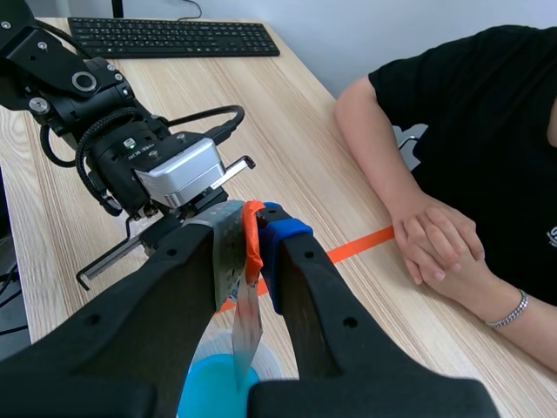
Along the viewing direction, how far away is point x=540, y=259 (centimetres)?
55 centimetres.
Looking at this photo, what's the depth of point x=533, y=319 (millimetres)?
445 millimetres.
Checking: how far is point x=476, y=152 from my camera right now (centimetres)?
55 centimetres.
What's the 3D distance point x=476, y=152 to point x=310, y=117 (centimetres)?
30 centimetres.
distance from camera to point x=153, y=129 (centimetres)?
28 centimetres.
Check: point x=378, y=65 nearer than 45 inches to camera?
Yes.
